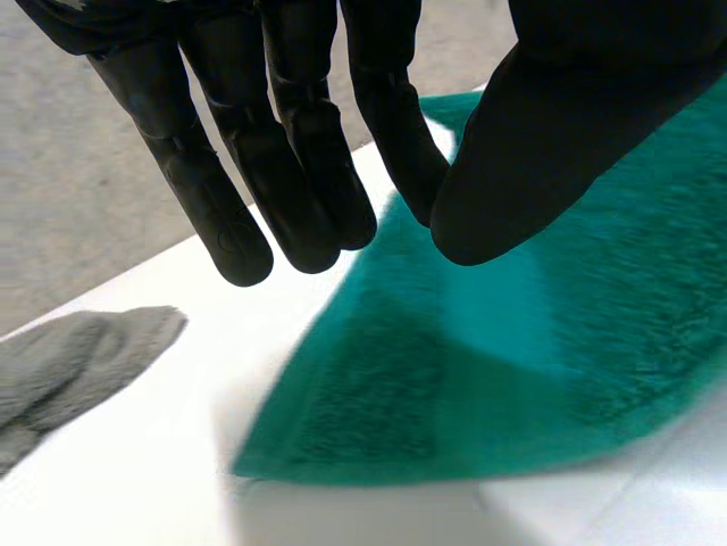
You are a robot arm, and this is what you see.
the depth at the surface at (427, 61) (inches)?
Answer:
26.1 inches or so.
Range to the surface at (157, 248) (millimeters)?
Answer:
Maybe 547 millimeters.
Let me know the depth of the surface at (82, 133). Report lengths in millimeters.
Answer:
I'd estimate 484 millimeters.
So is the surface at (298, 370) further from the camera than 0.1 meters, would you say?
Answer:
yes
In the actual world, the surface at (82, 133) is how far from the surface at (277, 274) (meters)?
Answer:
0.348 meters or so.
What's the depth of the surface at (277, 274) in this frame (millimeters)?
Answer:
It's about 301 millimeters away.
